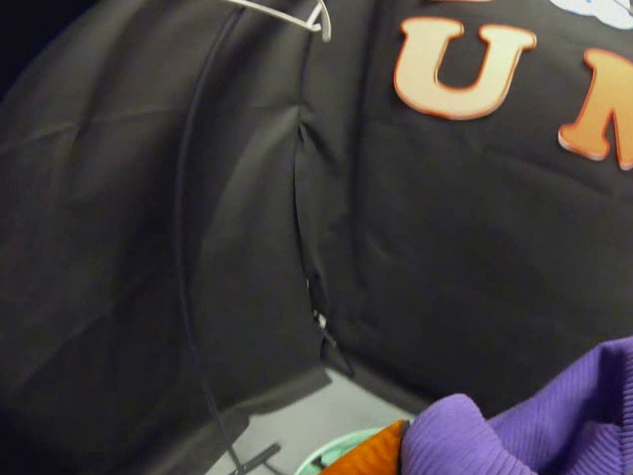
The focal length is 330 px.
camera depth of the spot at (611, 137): 387 millimetres
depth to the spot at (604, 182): 424 millimetres
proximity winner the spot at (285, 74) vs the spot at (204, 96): the spot at (204, 96)
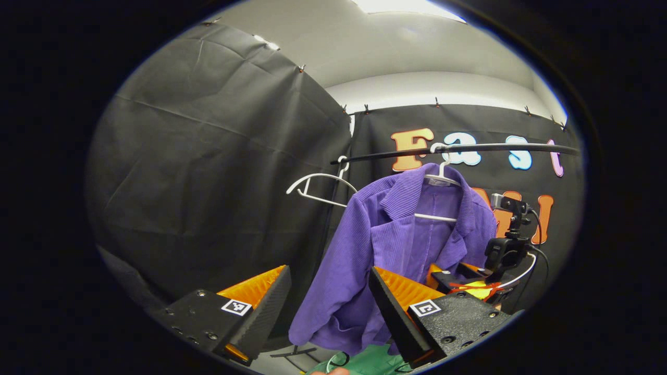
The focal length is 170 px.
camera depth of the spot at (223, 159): 462 millimetres
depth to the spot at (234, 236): 490 millimetres
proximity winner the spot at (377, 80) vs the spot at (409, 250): the spot at (409, 250)
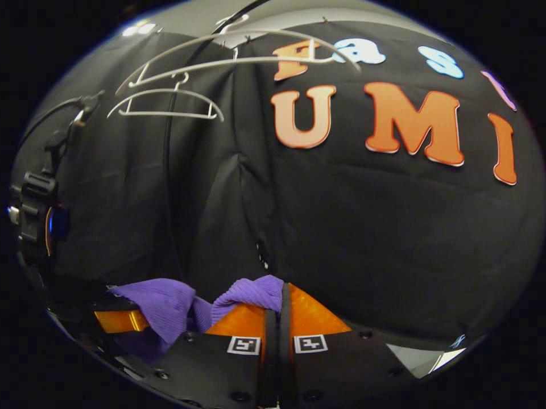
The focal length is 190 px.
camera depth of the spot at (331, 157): 675 millimetres
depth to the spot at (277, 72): 718 millimetres
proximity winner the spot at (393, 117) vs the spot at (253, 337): the spot at (253, 337)
